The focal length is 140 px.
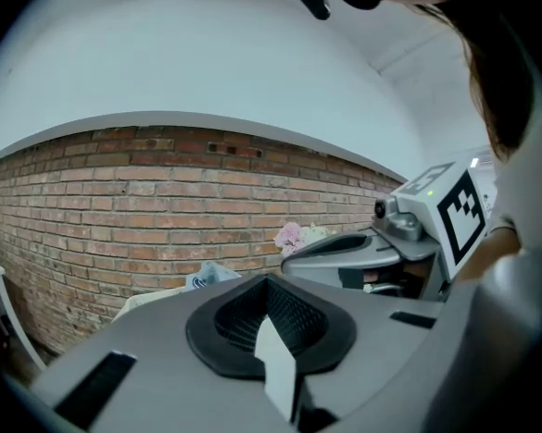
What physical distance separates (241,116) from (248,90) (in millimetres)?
125

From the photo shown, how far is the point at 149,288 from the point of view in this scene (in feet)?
1.33

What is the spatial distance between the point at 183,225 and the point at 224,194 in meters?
0.19

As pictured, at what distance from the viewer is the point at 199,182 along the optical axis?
48.2 cm

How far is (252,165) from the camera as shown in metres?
0.56

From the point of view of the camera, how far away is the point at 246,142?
1.780ft

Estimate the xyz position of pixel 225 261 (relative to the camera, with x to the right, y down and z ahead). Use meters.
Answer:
(-0.179, 0.180, 0.527)

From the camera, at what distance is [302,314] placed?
0.232ft

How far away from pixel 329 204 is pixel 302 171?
0.24 metres

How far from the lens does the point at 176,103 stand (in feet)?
0.99

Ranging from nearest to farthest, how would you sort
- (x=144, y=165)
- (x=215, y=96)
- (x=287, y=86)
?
(x=215, y=96)
(x=144, y=165)
(x=287, y=86)

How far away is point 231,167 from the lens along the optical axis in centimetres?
52.3

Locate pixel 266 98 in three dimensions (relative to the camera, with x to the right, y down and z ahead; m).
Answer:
(-0.014, -0.434, 0.416)

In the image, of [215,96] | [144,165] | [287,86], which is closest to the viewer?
[215,96]

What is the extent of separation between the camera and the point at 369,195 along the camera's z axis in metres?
0.90

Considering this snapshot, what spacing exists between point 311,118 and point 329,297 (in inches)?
25.27

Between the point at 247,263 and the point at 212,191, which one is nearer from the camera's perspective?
the point at 212,191

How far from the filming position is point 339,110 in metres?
0.57

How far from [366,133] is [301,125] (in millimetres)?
506

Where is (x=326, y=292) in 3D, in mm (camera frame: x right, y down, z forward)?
(33, 46, 75)

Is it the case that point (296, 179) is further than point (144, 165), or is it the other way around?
point (296, 179)

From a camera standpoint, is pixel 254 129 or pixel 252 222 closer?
pixel 254 129

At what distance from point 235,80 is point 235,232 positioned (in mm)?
579
